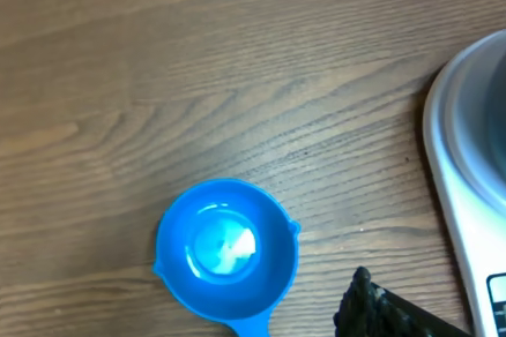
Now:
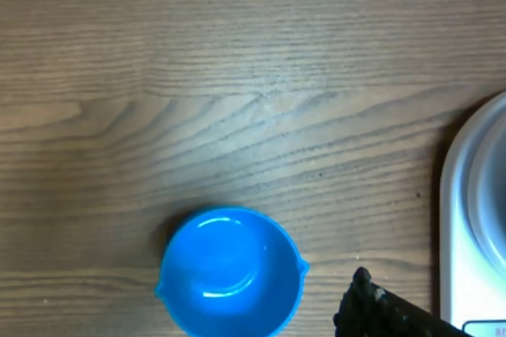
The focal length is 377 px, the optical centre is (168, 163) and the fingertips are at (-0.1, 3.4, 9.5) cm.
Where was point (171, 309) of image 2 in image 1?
[170, 287]
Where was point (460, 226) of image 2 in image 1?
[453, 179]
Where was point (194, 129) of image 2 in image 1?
[181, 129]
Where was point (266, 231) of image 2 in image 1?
[254, 199]
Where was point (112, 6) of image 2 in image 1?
[98, 41]
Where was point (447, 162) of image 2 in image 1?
[425, 123]
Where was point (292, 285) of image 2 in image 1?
[287, 250]
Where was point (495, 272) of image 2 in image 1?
[504, 219]
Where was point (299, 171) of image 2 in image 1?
[285, 153]
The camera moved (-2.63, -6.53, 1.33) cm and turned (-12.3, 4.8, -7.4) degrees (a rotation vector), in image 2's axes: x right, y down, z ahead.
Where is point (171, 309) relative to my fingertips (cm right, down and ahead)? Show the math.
In image 1: (170, 287)
Lens distortion: small
Corrected for the turn = (170, 287) rotated by (12.3, -4.8, 7.4) degrees = (129, 200)
Parallax in y = 200 − 309 = -109 px
Pixels from centre = 200 − 163 = 37 px
Depth = (focal length × move down − pixels from centre × move ahead) / parallax = (377 × (-6.53) − 37 × 1.33) / (-109) = (-2461.81 − 49.21) / (-109) = -2511.02 / (-109) = 23.0 cm
Right of the camera = (x − centre x) × depth / focal length = (171 − 168) × 23.0 / 377 = 0.2 cm
Down from the camera = (y − centre y) × depth / focal length = (309 − 163) × 23.0 / 377 = 8.9 cm
From the fingertips = (right, down, depth) − fingertips = (0.2, 8.9, 23.0) − (-0.1, 3.4, 9.5) = (0.3, 5.5, 13.5) cm
Would closing now pinch that exact spot? no
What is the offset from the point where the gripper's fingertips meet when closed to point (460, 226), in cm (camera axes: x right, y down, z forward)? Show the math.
In image 1: (453, 179)
Lens distortion: small
Corrected for the turn = (453, 179) rotated by (12.3, -4.8, 7.4) degrees = (408, 132)
Parallax in y = 132 − 226 = -94 px
Pixels from centre = 132 − 163 = -31 px
Depth = (focal length × move down − pixels from centre × move ahead) / parallax = (377 × (-6.53) − (-31) × 1.33) / (-94) = (-2461.81 − (-41.23)) / (-94) = -2420.58 / (-94) = 25.8 cm
Right of the camera ≈ 20.3 cm
Down from the camera ≈ 4.4 cm
From the fingertips = (right, down, depth) − fingertips = (20.3, 4.4, 25.8) − (-0.1, 3.4, 9.5) = (20.4, 1.0, 16.3) cm
Would closing now pinch that exact spot? no
